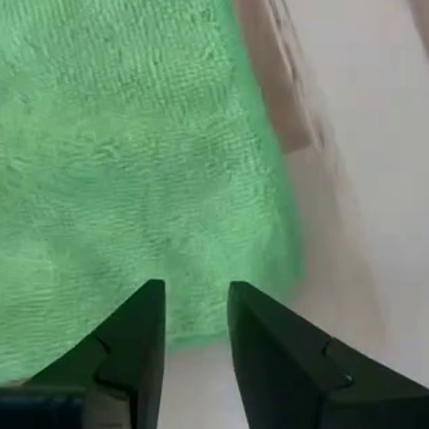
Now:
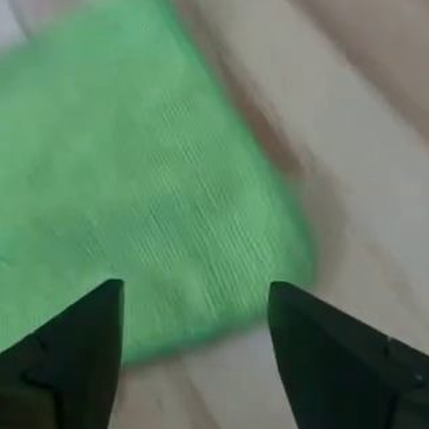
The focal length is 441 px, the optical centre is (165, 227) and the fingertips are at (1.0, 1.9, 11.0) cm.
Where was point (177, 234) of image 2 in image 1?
[134, 209]
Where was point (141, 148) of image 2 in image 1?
[98, 62]
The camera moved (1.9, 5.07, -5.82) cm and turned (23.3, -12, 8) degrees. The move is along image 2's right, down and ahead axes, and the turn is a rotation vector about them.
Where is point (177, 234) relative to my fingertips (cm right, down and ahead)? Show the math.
Match in image 1: (134, 209)
Lens distortion: small
With the camera's turn undone = (134, 209) rotated by (-23.3, 12, -8) degrees = (240, 395)
Shift in y = 395 - 234 = 161 px
Pixels from centre = 395 - 227 = 168 px
Depth = (focal length * move down - pixels from centre * move ahead) / shift = (441 * 5.07 - 168 * (-5.82)) / 161 = (2235.87 - (-977.76)) / 161 = 3213.63 / 161 = 20.0 cm
Right of the camera = (x - centre x) * depth / focal length = (177 - 165) * 20.0 / 441 = 0.5 cm
Down from the camera = (y - centre y) * depth / focal length = (234 - 227) * 20.0 / 441 = 0.3 cm
From the fingertips = (right, down, depth) - fingertips = (0.5, 0.3, 20.0) - (1.0, 1.9, 11.0) = (-0.5, -1.6, 9.0) cm
Between the fingers? no
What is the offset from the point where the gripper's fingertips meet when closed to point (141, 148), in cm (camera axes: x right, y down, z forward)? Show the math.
Match in image 1: (98, 62)
Lens distortion: small
With the camera's turn undone = (98, 62) rotated by (-23.3, 12, -8) degrees = (184, 253)
Shift in y = 253 - 148 = 105 px
Pixels from centre = 253 - 227 = 26 px
Depth = (focal length * move down - pixels from centre * move ahead) / shift = (441 * 5.07 - 26 * (-5.82)) / 105 = (2235.87 - (-151.32)) / 105 = 2387.19 / 105 = 22.7 cm
Right of the camera = (x - centre x) * depth / focal length = (141 - 165) * 22.7 / 441 = -1.2 cm
Down from the camera = (y - centre y) * depth / focal length = (148 - 227) * 22.7 / 441 = -4.1 cm
From the fingertips = (right, down, depth) - fingertips = (-1.2, -4.1, 22.7) - (1.0, 1.9, 11.0) = (-2.2, -6.0, 11.7) cm
Between the fingers? no
